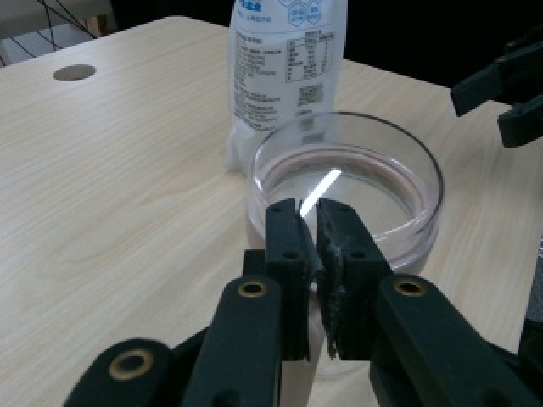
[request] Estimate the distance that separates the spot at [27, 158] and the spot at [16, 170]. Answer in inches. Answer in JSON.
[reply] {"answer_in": 0.7}
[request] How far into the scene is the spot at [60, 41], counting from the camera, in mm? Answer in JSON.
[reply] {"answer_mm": 1347}
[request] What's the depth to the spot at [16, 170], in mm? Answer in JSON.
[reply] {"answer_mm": 307}
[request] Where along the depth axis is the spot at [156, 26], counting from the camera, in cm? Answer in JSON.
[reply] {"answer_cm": 61.2}
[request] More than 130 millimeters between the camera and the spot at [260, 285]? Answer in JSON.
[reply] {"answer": false}
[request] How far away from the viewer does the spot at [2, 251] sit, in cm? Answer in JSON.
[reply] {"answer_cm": 24.2}
